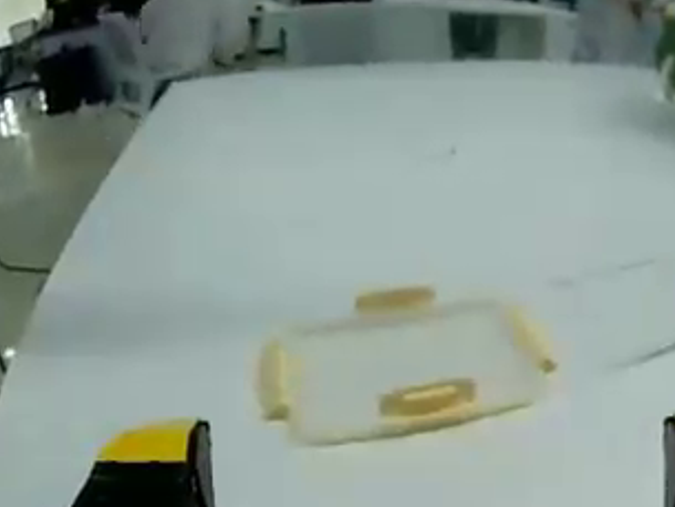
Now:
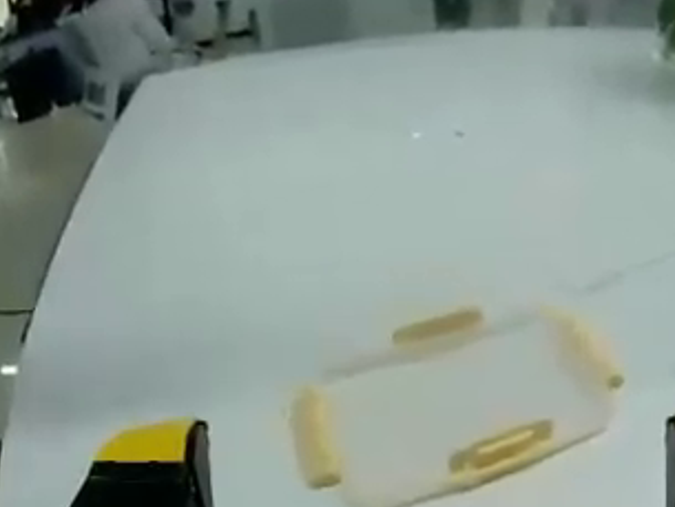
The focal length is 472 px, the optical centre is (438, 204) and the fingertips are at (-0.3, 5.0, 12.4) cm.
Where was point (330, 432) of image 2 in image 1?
[287, 374]
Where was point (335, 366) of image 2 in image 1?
[303, 325]
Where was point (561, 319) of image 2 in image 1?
[507, 308]
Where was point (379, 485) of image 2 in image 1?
[323, 425]
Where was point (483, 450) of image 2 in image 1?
[408, 397]
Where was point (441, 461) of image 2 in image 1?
[374, 406]
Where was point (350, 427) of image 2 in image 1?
[306, 375]
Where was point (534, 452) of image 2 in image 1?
[463, 411]
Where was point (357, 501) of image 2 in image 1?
[301, 435]
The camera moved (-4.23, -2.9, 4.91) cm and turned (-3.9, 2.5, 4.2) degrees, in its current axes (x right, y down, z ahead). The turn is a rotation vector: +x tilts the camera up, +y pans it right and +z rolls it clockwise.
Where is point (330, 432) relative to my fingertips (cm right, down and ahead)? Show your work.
In image 1: (287, 374)
Lens distortion: too large to triangulate
Estimated depth ≈ 25.1 cm
Right of the camera ≈ -6.4 cm
Down from the camera ≈ 13.6 cm
From the fingertips = (right, down, depth) − fingertips = (-6.4, 13.6, 25.1) − (-0.3, 5.0, 12.4) = (-6.1, 8.6, 12.7) cm
If I closed now, would that point be between the fingertips? no
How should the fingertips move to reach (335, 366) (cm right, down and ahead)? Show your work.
In image 1: (303, 325)
Lens distortion: small
Without the rotation = (303, 325) rotated by (3.9, -2.5, -4.2) degrees = (291, 303)
Disparity in y = 303 − 366 = -63 px
Pixels from centre = 303 − 204 = 99 px
Depth = (focal length × move down − pixels from centre × move ahead) ÷ disparity = (472 × (-2.9) − 99 × 4.91) ÷ (-63) = (-1368.8 − 486.09) ÷ (-63) = -1854.89 ÷ (-63) = 29.4 cm
Right of the camera ≈ -6.9 cm
Down from the camera ≈ 10.8 cm
From the fingertips = (right, down, depth) − fingertips = (-6.9, 10.8, 29.4) − (-0.3, 5.0, 12.4) = (-6.6, 5.8, 17.0) cm
If I closed now, would that point be between the fingertips? no
